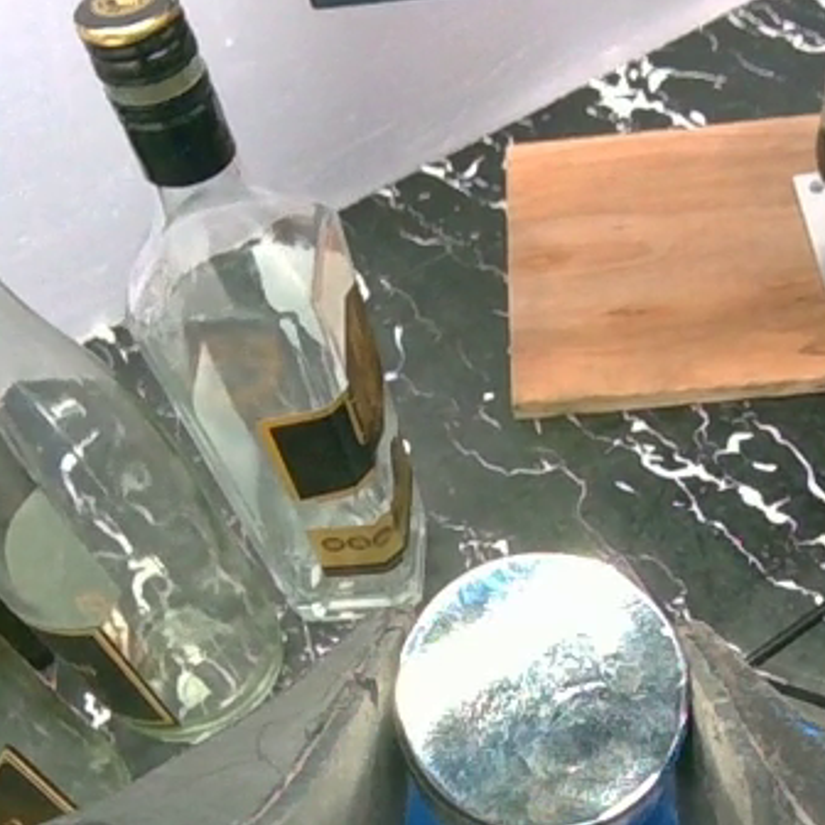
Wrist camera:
1. How far would I have to move to get from the silver cap seen at [543, 659] to the laid bottle seen at [249, 303] in a straight line?
A) 0.246 m
B) 0.379 m
A) 0.246 m
2. Determine the physical width of the silver cap seen at [543, 659].
A) 0.021 m
B) 0.035 m
C) 0.059 m
B) 0.035 m
3. For this image, determine the depth of the laid bottle seen at [249, 303].
A) 0.337 m
B) 0.209 m
A) 0.337 m
